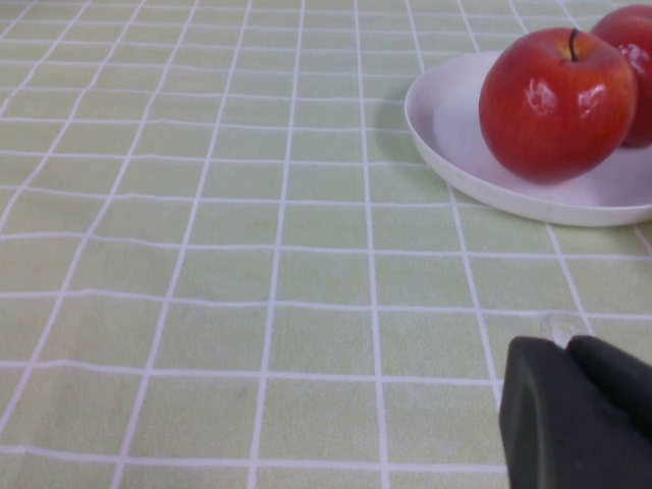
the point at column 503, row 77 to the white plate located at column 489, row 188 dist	5.8 cm
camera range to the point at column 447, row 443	23.4 cm
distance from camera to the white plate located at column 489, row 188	33.0 cm
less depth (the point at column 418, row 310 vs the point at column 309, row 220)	the point at column 418, row 310
